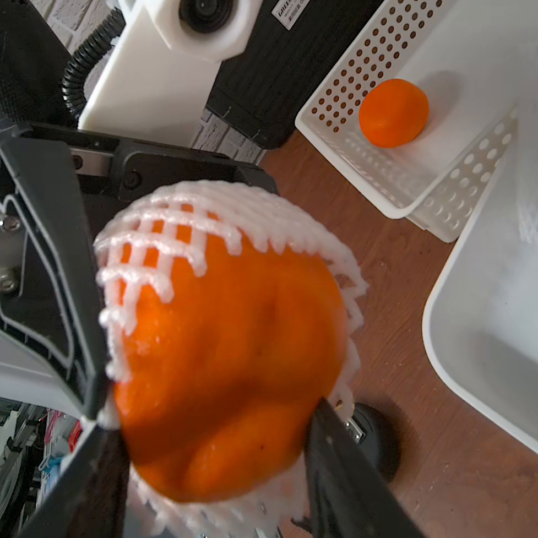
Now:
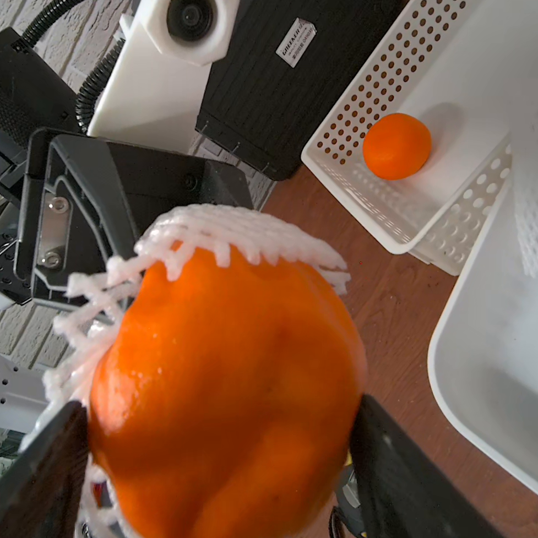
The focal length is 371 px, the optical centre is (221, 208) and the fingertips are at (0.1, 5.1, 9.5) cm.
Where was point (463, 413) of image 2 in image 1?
[456, 373]
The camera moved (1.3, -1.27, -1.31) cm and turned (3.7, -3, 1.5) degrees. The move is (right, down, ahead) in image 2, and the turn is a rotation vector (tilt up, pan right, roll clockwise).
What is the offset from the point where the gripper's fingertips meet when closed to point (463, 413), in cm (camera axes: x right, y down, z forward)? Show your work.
In image 1: (456, 373)
Lens distortion: small
With the camera's turn undone = (456, 373) rotated by (-3.7, 3, -1.5) degrees = (497, 402)
Disparity in x = 497 - 463 = 34 px
Pixels from centre = 497 - 221 = 276 px
Depth = (focal length * move right - pixels from centre * move ahead) / disparity = (371 * 1.3 - 276 * (-1.31)) / 34 = (482.3 - (-361.56)) / 34 = 843.86 / 34 = 24.8 cm
Right of the camera ≈ 16.3 cm
Down from the camera ≈ 12.8 cm
Offset = (right, down, depth) - fingertips = (16.3, 12.8, 24.8) - (0.1, 5.1, 9.5) = (16.2, 7.7, 15.3) cm
Between the fingers? no
